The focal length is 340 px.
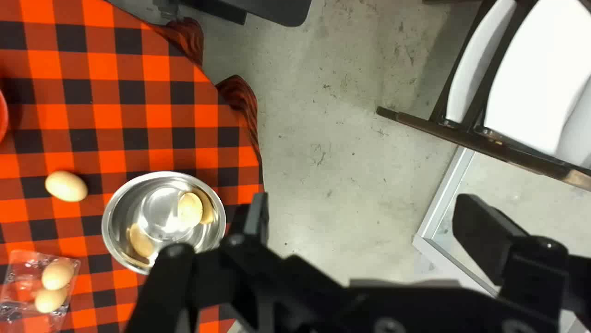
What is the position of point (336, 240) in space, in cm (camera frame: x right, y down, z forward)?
(20.2, 36.4, 169.4)

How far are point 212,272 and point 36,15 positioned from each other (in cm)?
58.6

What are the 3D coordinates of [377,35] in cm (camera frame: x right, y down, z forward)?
(33.5, -54.4, 140.3)

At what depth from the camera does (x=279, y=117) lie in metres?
1.41

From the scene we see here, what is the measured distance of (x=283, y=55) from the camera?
1327mm

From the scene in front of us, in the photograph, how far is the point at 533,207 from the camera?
1906mm

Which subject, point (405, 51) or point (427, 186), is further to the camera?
point (427, 186)

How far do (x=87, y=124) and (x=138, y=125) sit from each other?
0.08m

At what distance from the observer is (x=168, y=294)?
90 mm

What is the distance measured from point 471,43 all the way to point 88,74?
1.05m

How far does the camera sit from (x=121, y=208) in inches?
22.88

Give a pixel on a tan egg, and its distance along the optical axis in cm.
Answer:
[189,210], 59.8 cm

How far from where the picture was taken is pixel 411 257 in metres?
1.86

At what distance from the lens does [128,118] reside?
577 mm

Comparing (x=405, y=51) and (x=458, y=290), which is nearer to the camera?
(x=458, y=290)

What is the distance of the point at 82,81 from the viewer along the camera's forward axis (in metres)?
0.54

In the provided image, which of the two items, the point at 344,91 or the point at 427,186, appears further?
the point at 427,186

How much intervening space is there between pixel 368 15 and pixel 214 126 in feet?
3.35
